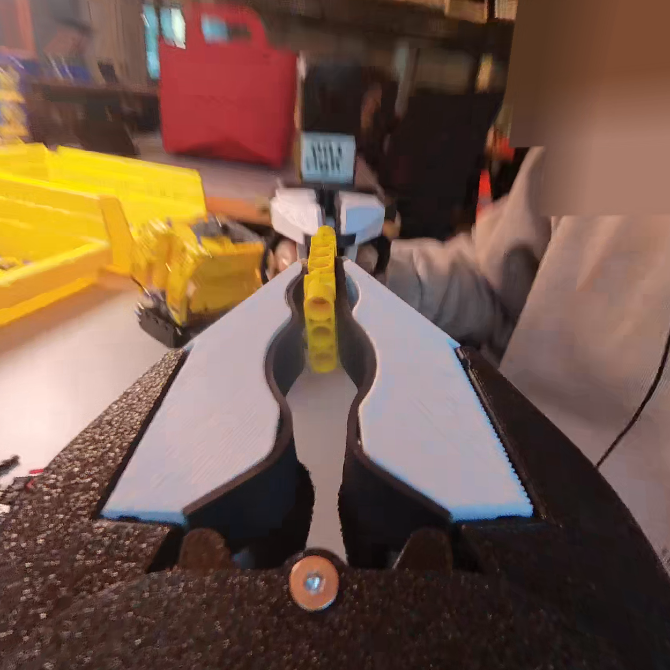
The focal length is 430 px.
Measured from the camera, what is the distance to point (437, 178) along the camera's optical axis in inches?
47.79

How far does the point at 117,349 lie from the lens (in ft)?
1.307

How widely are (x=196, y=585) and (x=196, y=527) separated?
0.012 m

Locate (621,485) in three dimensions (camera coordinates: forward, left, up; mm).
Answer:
(220, -140, -73)

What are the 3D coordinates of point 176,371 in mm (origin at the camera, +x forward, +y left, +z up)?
(90, 33, -7)

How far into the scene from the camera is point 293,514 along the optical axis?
270 mm

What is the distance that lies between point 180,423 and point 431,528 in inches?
1.80

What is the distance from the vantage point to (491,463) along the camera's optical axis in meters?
0.073

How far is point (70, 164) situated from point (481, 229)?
0.657m

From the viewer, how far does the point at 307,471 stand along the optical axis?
0.302 meters

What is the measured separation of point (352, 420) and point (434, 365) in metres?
0.023

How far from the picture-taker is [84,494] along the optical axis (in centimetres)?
6.7

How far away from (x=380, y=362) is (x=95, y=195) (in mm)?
498

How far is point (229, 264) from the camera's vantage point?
395mm

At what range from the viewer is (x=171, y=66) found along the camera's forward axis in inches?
38.13

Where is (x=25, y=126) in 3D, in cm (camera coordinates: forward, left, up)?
(64.9, 48.6, 32.8)

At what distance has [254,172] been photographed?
3.402ft
